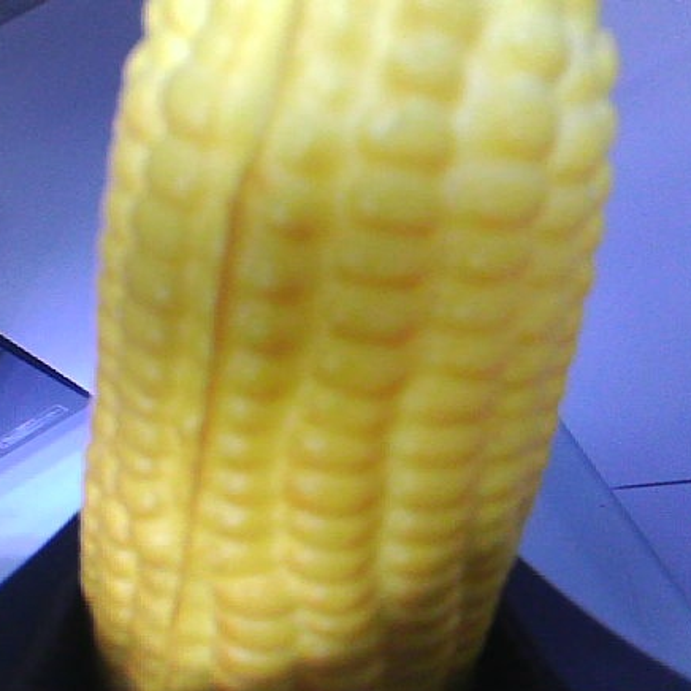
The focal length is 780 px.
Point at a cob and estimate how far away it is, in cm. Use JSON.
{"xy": [358, 194], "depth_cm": 6.4}
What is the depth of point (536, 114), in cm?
6.4
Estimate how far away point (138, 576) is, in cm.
7.8
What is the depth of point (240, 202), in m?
0.066
